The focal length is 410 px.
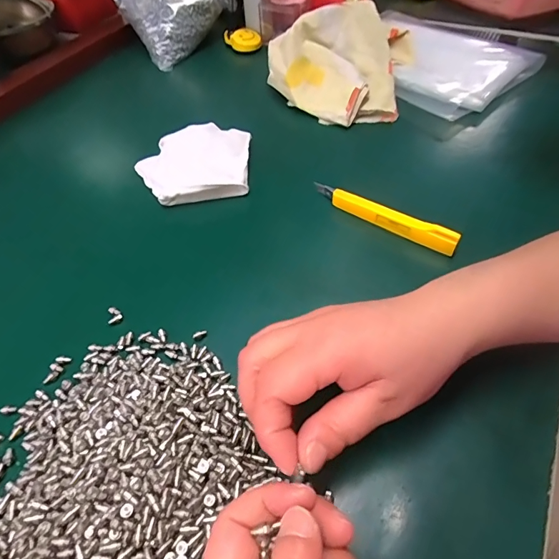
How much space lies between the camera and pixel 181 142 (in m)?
0.41

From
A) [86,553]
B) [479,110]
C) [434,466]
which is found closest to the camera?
[86,553]

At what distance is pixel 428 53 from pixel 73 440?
567mm

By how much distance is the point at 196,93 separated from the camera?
0.61 metres

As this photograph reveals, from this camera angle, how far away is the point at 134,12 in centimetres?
56.5

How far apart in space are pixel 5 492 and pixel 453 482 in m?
0.25

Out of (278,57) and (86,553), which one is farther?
(278,57)

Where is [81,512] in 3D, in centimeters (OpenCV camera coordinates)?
(-10.4, 12.1, 21.8)

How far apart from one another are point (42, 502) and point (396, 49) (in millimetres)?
564

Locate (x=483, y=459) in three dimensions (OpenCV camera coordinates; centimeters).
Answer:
(11.9, 10.4, 24.3)

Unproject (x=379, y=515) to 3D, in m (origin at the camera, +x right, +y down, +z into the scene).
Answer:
(0.054, 0.126, 0.224)

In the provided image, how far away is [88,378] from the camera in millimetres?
277

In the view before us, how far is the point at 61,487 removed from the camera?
0.23m

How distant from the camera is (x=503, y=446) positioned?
24.7 centimetres

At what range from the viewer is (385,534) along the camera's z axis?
0.22m

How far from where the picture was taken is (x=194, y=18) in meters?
0.55

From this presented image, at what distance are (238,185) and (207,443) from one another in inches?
9.02

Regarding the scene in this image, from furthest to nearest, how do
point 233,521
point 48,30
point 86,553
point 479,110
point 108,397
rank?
point 48,30, point 479,110, point 108,397, point 86,553, point 233,521

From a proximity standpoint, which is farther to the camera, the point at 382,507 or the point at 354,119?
the point at 354,119

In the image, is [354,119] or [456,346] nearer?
[456,346]

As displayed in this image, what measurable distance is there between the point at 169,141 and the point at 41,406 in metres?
0.27

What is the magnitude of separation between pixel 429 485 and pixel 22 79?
677 mm

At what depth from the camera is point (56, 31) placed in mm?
565
